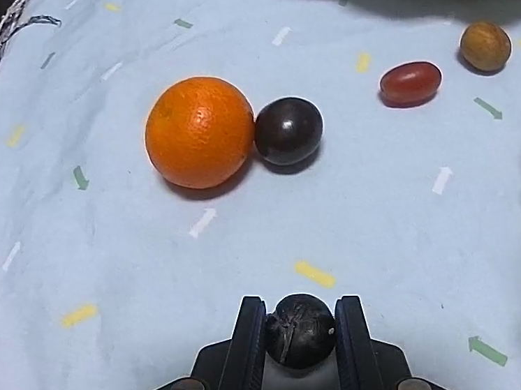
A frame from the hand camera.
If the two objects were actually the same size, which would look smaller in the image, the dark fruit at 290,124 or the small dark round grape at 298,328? The dark fruit.
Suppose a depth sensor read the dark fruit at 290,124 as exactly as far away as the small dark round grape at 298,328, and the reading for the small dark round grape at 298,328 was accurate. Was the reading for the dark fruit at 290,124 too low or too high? Too low.
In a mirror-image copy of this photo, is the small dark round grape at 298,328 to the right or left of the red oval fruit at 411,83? Right.
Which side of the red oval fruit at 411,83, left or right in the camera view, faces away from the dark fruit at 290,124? Right.
